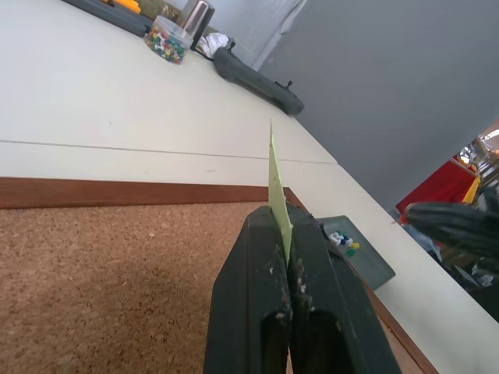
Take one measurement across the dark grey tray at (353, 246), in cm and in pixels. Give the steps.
True size ≈ 9.6 cm
Opposite edges: (328, 217), (385, 283)
Apparent size = √((385 - 328)² + (283 - 217)²) = 87 px
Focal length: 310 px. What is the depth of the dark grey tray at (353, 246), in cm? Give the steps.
Depth = focal length · true size / apparent size = 310 · 9.6 / 87 = 34.2 cm
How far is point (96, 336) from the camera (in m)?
0.117
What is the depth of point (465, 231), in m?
0.228
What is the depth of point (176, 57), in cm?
49.0
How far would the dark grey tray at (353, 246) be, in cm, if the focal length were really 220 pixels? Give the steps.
Depth = focal length · true size / apparent size = 220 · 9.6 / 87 = 24.3 cm
